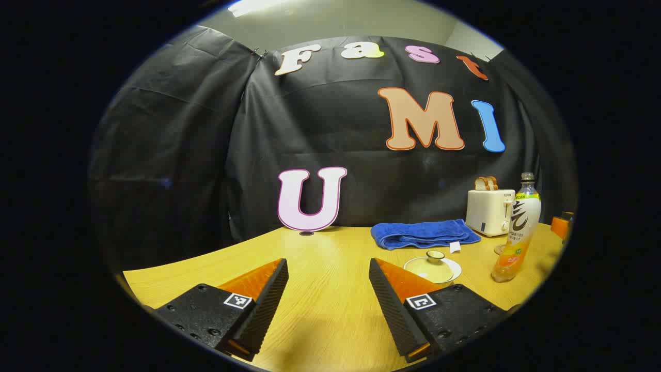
**Question:** what depth is the towel at
Answer in a sentence. It may not be in the frame, in which case answer 'null'.
**Answer:** From the viewpoint of this photo, the towel is 0.417 m away.

